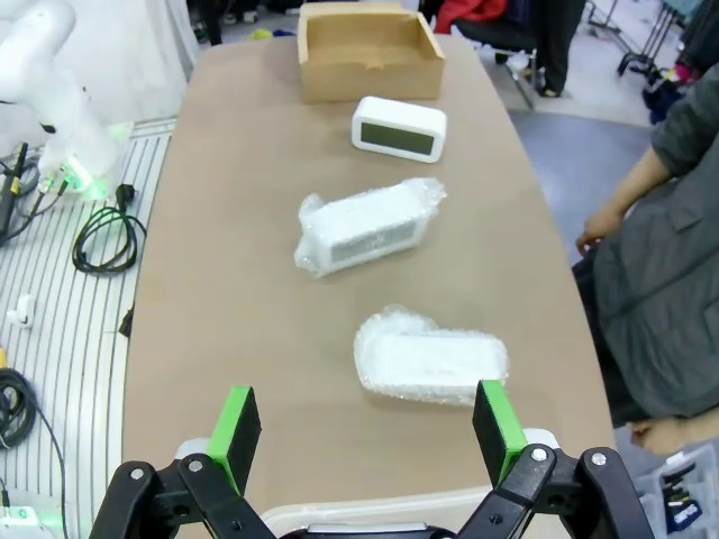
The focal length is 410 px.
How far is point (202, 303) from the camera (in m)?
0.489
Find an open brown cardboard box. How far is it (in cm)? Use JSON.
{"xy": [370, 51], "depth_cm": 75.1}
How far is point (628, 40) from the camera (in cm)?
273.0
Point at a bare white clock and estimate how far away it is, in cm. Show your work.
Location: (399, 128)
Opposite edges: (351, 118), (445, 138)
Apparent size = √((445 - 351)² + (138 - 118)²) = 96 px
Physical size ≈ 13.8 cm
Depth = focal length × physical size / apparent size = 410 × 13.8 / 96 = 58.9 cm
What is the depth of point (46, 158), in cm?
66.2
